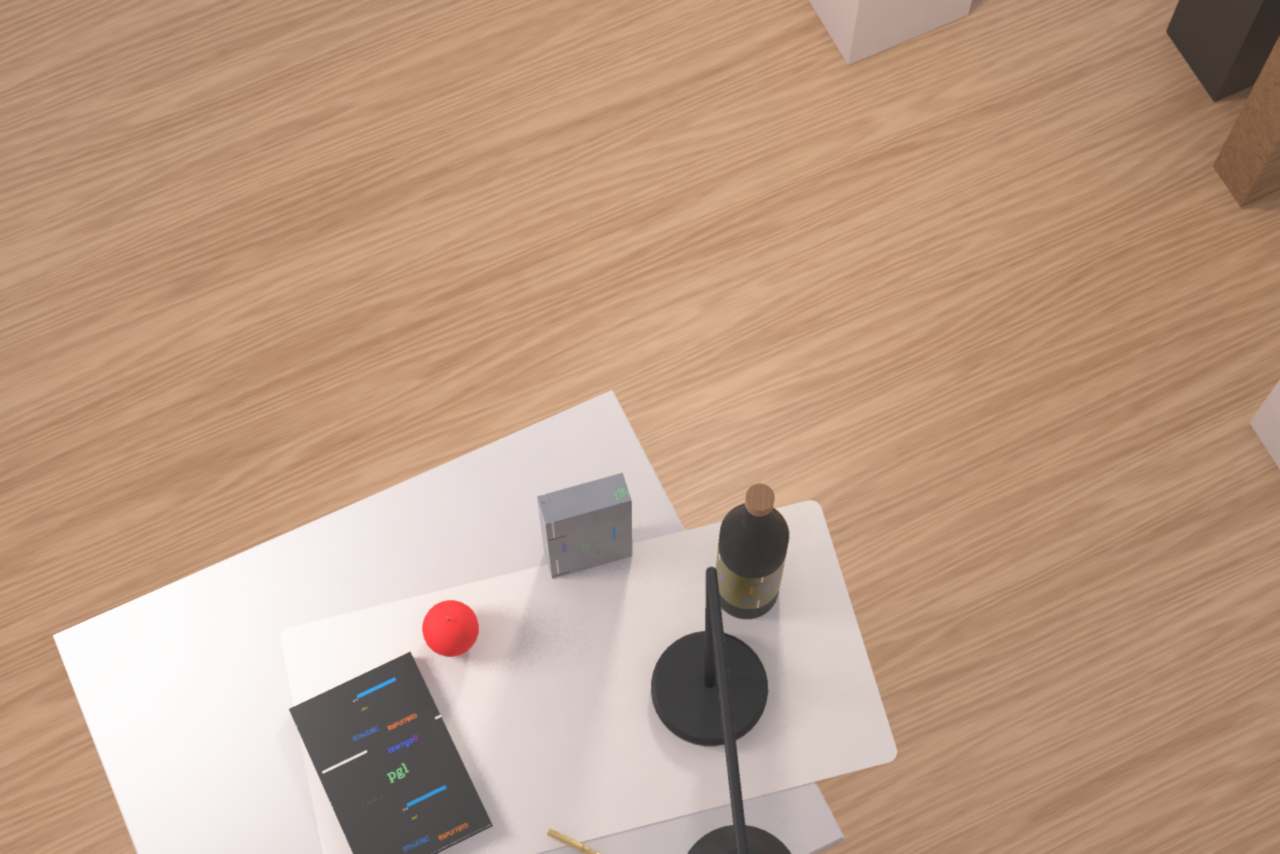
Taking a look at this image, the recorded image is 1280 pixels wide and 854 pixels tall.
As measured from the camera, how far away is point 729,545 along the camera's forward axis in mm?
2201

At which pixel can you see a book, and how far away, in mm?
(390, 763), 2296 mm

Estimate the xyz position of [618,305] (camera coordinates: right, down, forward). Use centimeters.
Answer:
(-3.6, -20.2, 340.1)

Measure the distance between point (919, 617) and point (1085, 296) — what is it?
63.4cm

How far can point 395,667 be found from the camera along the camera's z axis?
2339mm

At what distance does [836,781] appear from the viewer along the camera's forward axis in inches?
121.79

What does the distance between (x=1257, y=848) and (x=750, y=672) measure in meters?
1.128

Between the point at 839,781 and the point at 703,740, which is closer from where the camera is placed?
the point at 703,740

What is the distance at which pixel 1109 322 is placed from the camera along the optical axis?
11.117 feet

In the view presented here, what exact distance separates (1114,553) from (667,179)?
0.972 meters

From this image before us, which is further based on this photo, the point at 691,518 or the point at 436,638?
the point at 691,518

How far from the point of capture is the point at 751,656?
7.678 ft

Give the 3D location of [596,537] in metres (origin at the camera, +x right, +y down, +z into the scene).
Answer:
(-0.049, 0.124, 2.308)

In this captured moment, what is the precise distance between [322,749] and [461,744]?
15.6cm

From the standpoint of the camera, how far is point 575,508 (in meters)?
2.230

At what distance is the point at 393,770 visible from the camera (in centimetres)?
229.3

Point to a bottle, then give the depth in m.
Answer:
(751, 555), 2.191 m

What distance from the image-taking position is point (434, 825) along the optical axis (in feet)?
7.445
